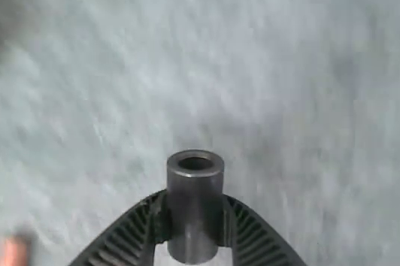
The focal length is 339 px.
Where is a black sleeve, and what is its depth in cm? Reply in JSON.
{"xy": [193, 181], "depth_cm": 10.8}
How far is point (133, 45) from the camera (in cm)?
17.2
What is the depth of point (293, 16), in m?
0.18
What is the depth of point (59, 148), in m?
0.17
